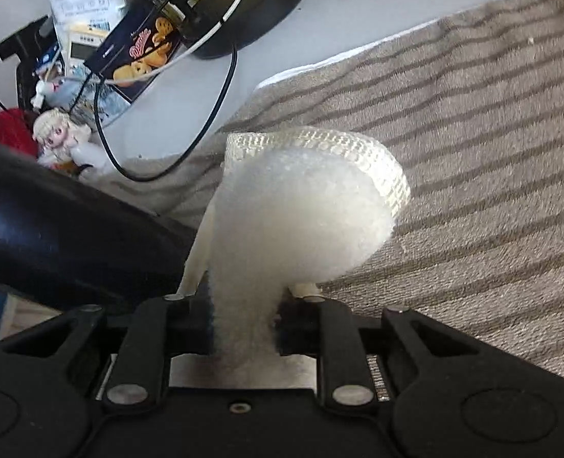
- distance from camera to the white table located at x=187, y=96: 34 cm
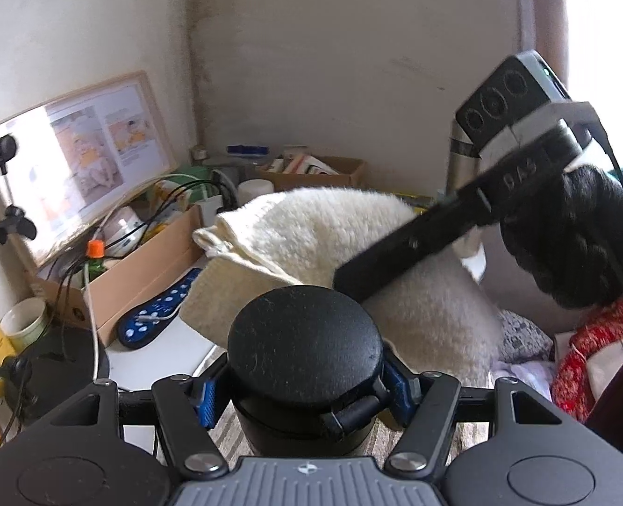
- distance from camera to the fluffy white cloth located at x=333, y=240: 16 cm
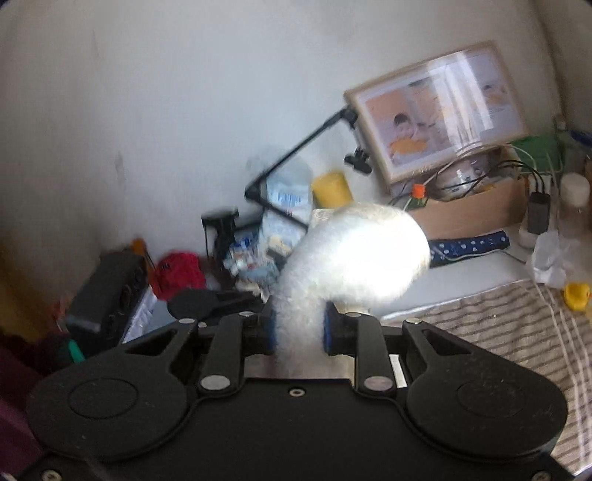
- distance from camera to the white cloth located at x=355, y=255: 12 cm
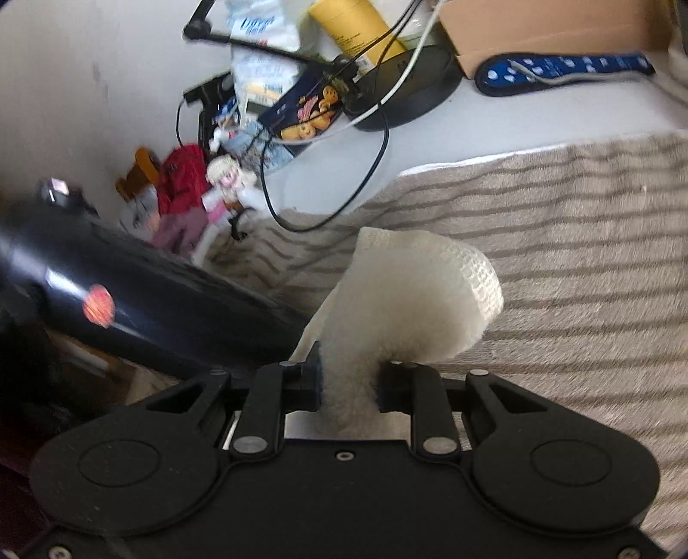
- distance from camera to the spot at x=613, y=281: 12 cm
